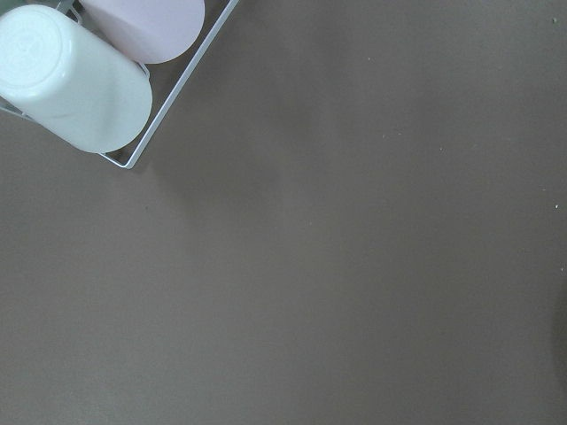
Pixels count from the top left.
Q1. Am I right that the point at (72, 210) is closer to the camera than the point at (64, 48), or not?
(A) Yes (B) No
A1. (B) No

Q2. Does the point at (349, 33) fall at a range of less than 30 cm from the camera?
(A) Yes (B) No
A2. (B) No

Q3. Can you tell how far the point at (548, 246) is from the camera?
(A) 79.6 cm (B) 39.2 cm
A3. (B) 39.2 cm

